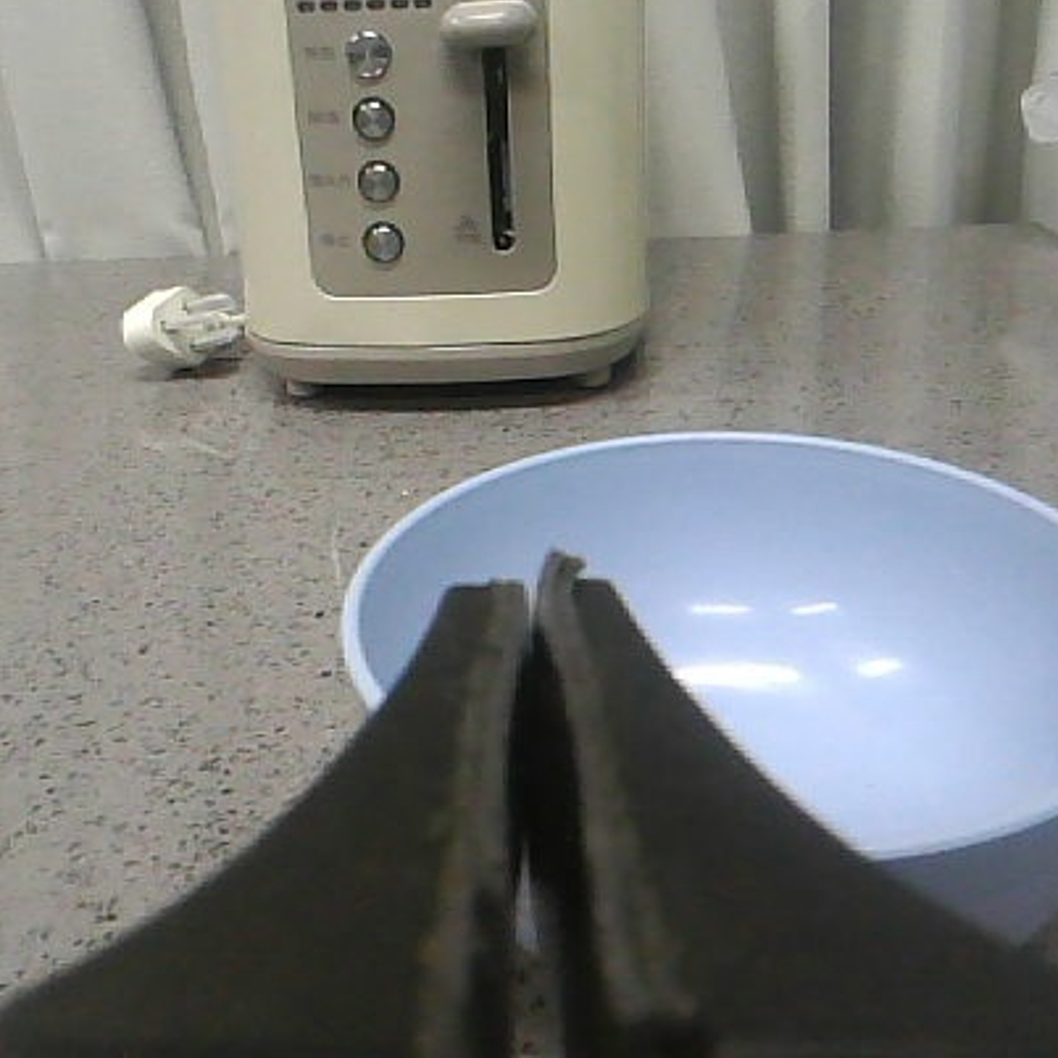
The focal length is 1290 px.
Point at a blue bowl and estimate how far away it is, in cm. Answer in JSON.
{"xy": [814, 638], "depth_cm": 27.2}
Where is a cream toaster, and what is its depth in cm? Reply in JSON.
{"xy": [432, 111], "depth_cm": 41.7}
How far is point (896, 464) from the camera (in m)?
0.265
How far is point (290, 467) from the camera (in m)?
0.418
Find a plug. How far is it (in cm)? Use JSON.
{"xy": [177, 330], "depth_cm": 49.6}
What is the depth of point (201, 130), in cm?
68.4
